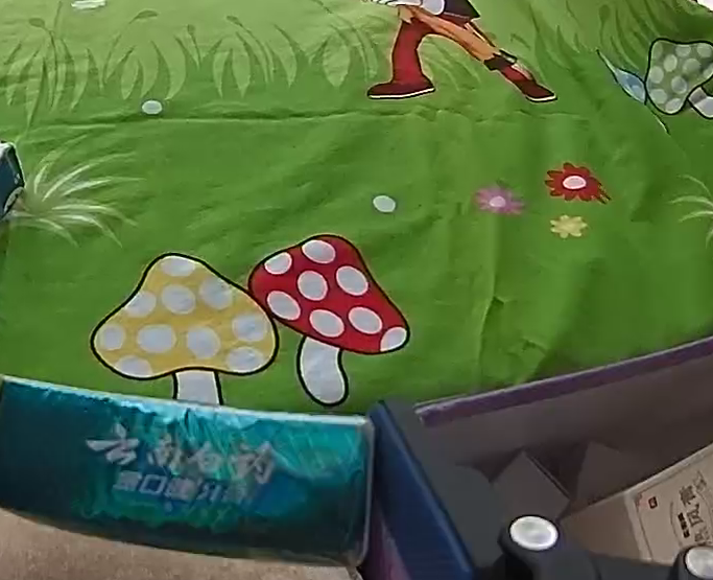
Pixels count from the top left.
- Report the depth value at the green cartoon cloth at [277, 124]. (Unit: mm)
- about 301 mm
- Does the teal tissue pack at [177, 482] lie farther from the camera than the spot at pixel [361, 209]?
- no
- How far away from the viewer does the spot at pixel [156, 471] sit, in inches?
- about 3.9 in
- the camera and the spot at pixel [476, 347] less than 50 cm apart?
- yes
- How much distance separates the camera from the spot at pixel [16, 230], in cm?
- about 23.6 cm
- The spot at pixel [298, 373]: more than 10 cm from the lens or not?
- yes
